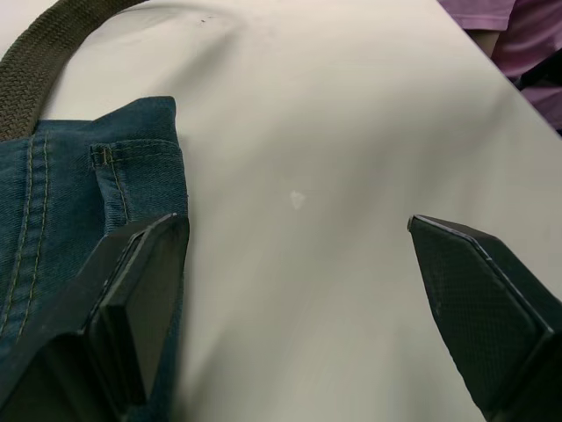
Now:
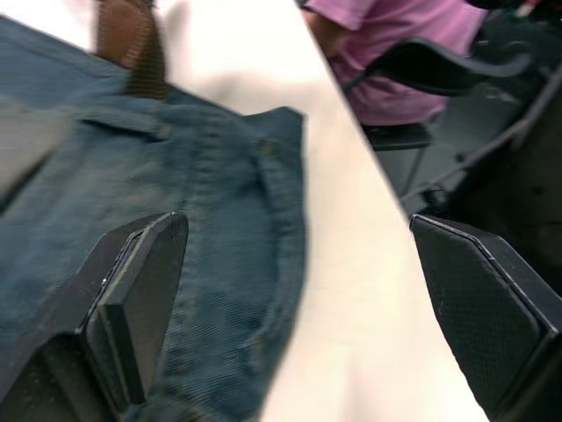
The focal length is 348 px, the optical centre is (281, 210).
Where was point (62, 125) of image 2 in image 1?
hidden
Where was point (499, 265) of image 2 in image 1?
on the gripper
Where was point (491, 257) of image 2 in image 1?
on the gripper
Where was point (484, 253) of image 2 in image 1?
on the gripper
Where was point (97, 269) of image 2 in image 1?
on the gripper
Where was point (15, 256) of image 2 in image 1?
out of view
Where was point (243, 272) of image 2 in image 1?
out of view
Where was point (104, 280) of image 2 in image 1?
on the gripper
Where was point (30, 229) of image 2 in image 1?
out of view
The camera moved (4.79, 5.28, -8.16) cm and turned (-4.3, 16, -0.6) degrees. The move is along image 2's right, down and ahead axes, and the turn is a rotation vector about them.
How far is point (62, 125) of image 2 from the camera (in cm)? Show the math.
Match in image 1: hidden, so can't triangulate
Estimated depth ≈ 22.2 cm
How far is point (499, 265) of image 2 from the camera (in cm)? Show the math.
Match in image 1: it moves with the camera, so can't triangulate
Estimated depth ≈ 6.7 cm
